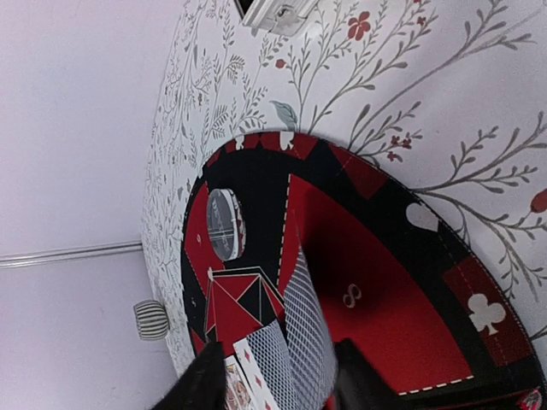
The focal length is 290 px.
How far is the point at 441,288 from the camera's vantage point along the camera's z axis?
0.091 meters

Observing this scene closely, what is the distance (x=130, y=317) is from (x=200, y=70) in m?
0.801

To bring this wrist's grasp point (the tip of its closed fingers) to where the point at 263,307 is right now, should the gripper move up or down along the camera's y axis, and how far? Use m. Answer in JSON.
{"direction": "down", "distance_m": 0.024}

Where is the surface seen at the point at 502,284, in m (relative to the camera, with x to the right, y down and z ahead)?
(0.074, 0.026, 0.073)

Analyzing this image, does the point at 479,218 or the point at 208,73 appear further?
the point at 208,73

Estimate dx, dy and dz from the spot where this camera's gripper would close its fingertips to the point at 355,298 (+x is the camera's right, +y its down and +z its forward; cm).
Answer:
(3.6, -0.8, 3.5)

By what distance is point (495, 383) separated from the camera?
6.9 centimetres

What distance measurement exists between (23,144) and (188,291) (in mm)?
429

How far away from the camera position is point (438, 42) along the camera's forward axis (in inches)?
3.22

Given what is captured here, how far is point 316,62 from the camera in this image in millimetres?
137

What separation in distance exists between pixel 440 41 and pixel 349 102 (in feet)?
0.164

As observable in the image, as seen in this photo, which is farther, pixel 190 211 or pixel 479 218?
pixel 190 211

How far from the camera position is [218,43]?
0.239 meters

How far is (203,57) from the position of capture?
0.271m

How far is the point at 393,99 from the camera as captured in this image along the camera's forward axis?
104 mm

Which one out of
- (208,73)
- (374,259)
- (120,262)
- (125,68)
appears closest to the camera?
(374,259)

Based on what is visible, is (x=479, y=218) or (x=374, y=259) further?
(x=374, y=259)

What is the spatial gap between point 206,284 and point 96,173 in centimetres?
44.0

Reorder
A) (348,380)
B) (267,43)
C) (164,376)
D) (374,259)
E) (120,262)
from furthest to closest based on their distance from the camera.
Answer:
1. (120,262)
2. (164,376)
3. (267,43)
4. (374,259)
5. (348,380)

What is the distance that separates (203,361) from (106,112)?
50.9 cm

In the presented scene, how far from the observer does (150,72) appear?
0.419 m

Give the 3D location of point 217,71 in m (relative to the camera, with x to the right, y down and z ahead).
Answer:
(-0.052, -0.120, 0.244)

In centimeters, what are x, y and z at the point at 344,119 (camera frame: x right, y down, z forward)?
(3.2, -3.8, 12.6)

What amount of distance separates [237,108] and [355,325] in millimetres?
171

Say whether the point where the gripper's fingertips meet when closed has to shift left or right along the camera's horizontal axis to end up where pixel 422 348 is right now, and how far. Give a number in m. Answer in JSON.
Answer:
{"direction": "right", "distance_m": 0.058}

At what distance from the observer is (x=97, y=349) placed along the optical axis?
68.8cm

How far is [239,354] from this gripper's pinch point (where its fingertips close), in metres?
0.188
